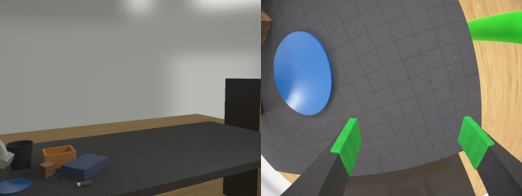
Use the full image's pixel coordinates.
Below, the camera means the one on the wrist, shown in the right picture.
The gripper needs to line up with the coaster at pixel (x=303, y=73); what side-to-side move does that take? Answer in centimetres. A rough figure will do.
left 11 cm

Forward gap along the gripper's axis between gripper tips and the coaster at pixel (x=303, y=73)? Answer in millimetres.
37 mm

